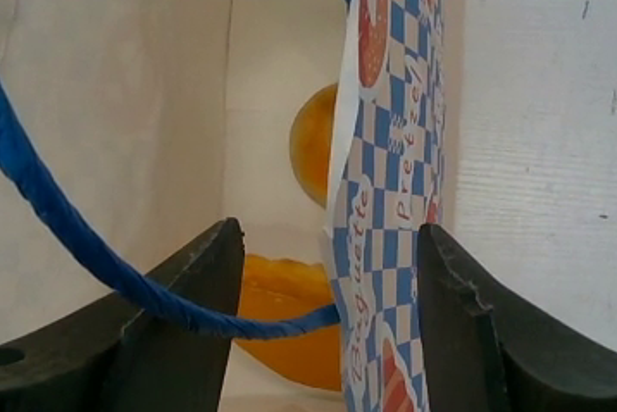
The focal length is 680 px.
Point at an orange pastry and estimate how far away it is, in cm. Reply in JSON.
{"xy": [311, 135], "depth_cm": 38.9}
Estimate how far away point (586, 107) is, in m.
0.41
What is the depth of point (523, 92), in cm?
41.5
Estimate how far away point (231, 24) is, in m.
0.44
